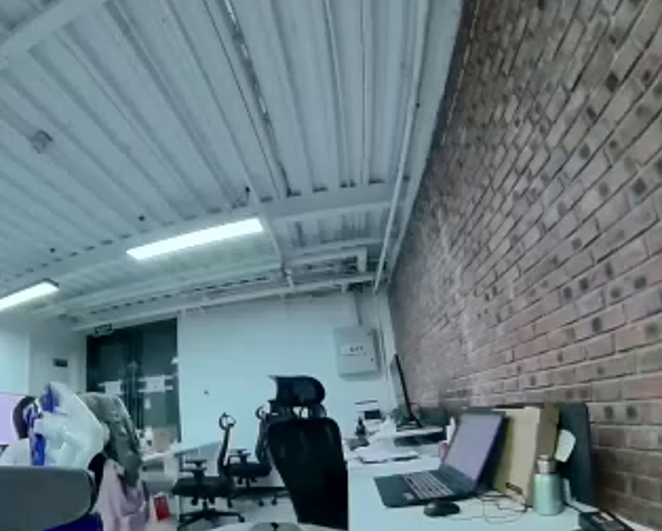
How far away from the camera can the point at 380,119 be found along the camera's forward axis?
2.246 m

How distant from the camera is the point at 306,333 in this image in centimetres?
379.6

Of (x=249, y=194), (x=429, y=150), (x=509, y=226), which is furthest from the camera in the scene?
(x=249, y=194)

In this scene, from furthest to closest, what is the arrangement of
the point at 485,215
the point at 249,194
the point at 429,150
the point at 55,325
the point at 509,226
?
1. the point at 55,325
2. the point at 249,194
3. the point at 429,150
4. the point at 485,215
5. the point at 509,226

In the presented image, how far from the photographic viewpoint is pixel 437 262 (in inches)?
82.27

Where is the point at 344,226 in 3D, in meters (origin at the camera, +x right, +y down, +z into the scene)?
(0.141, -0.399, 3.358)

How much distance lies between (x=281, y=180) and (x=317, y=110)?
69.0 centimetres

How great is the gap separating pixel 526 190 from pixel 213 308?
145.30 inches

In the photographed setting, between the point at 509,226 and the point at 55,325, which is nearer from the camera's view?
the point at 509,226

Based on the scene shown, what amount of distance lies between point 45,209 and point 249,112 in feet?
6.144

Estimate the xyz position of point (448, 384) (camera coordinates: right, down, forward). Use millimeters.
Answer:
(773, 728, 1923)

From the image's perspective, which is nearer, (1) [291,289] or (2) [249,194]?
(2) [249,194]

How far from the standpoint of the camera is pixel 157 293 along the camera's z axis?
3682 mm

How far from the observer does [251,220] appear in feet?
7.796

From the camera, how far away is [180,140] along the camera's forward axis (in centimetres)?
202.7

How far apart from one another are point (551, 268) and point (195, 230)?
222.9 centimetres

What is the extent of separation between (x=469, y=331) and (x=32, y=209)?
3323 mm

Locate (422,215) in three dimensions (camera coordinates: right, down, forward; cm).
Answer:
(64.6, -36.1, 232.5)

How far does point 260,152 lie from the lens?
2.311 meters

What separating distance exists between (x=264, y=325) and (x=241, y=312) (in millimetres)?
358

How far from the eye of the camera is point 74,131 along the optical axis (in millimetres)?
1670

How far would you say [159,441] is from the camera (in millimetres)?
2281

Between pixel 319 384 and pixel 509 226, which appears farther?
pixel 319 384
